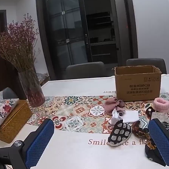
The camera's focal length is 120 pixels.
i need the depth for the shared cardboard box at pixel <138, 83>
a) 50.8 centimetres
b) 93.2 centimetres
a
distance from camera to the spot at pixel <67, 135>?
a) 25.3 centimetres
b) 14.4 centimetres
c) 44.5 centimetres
c
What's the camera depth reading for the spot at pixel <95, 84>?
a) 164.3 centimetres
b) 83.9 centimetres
b
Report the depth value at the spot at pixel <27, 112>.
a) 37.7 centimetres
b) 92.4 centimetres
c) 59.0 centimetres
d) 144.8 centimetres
c
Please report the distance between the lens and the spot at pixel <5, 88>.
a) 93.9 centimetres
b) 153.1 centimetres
a
